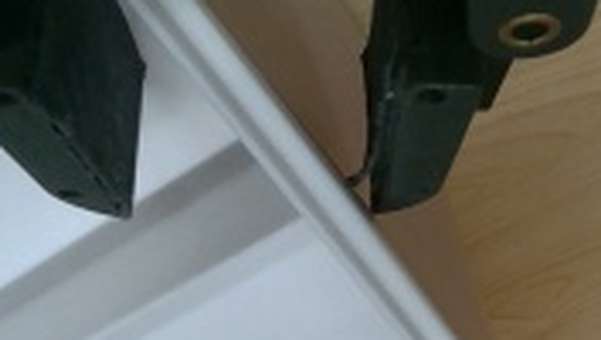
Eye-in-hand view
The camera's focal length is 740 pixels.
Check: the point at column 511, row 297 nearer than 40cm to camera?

Yes

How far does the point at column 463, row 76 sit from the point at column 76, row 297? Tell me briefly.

Looks like 10cm.

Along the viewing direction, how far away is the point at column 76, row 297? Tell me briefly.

Maybe 14cm.

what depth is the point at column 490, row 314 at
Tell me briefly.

Looks like 26cm.

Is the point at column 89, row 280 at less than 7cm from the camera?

No

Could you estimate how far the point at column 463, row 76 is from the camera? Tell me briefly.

Estimated at 7cm.

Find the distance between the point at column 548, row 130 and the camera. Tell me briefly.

It's roughly 23cm from the lens.

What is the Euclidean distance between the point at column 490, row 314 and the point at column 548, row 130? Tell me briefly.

The distance is about 7cm.

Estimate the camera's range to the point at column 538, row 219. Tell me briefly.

Roughly 24cm.

